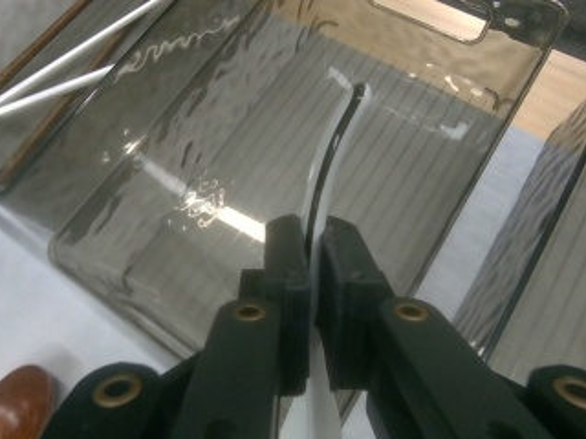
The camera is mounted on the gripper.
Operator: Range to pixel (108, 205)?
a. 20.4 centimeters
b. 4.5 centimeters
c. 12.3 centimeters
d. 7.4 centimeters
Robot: a.
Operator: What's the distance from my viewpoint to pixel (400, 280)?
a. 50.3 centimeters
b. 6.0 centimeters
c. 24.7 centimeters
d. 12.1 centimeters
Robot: c.
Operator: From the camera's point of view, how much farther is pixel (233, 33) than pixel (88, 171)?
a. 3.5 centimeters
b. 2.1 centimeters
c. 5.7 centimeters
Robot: c.
